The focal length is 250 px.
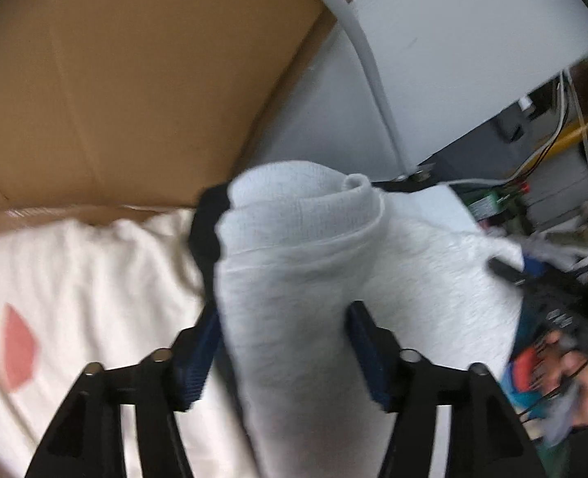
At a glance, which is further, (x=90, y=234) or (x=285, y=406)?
(x=90, y=234)

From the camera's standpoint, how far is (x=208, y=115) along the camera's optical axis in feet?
0.397

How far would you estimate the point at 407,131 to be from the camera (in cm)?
18.6

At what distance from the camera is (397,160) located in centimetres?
22.3

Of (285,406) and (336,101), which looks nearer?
(285,406)

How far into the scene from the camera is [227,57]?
88 mm

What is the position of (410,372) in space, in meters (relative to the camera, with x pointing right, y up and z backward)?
(0.038, -0.043, -0.067)

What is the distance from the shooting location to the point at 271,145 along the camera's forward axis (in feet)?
0.569

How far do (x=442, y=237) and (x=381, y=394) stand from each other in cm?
16.0

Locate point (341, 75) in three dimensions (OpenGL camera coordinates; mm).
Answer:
(28, 93, -120)

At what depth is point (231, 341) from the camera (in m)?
0.107

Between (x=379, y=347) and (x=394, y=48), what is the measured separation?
15.0 cm

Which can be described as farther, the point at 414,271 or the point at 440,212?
the point at 440,212

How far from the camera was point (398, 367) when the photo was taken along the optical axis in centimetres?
7.1

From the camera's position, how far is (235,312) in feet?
0.356

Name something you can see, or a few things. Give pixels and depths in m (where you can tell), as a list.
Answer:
- cream sheet (60, 279)
- cardboard box (121, 91): 0.089 m

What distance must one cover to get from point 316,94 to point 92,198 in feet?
0.660

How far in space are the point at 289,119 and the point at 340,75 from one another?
0.045 metres
